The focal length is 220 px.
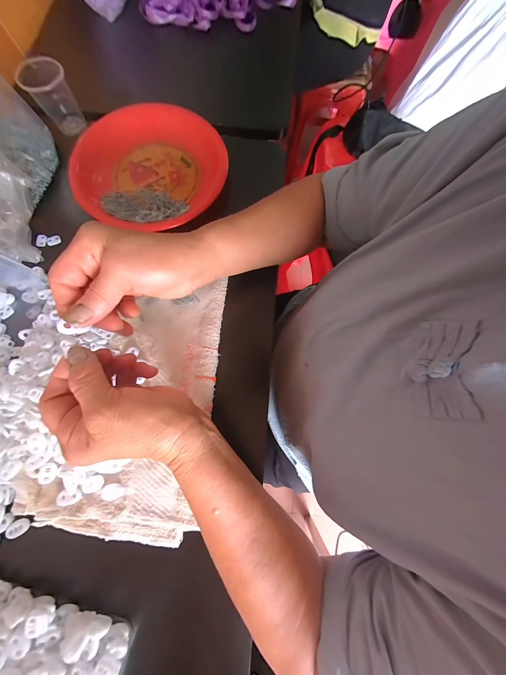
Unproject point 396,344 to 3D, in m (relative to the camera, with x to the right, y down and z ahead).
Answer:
(0.122, 0.006, 0.187)

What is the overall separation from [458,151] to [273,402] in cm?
36.1

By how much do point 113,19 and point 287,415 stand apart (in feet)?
2.70

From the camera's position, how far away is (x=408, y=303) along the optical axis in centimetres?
18.0

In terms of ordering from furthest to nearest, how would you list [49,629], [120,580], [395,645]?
1. [120,580]
2. [49,629]
3. [395,645]

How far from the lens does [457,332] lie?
158 mm

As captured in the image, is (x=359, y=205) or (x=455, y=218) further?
(x=359, y=205)

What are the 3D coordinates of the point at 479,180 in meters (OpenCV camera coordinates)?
(0.155, -0.107, 0.151)

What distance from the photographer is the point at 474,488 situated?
0.460 ft

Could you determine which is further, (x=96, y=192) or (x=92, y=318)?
(x=96, y=192)

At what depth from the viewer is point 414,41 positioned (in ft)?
3.40

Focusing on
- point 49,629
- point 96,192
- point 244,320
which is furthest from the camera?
point 244,320

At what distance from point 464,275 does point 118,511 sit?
1.270ft

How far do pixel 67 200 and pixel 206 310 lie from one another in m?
0.30

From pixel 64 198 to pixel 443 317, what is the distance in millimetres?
528

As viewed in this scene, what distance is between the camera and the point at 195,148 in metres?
0.36

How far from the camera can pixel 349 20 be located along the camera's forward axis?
645 millimetres

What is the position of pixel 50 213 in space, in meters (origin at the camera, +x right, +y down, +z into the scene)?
(-0.317, -0.195, 0.347)

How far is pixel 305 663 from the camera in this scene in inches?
6.68

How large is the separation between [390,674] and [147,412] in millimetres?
231

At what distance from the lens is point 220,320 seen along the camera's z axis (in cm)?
29.7

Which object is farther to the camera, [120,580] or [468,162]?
[120,580]

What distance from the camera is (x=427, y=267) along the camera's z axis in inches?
6.73
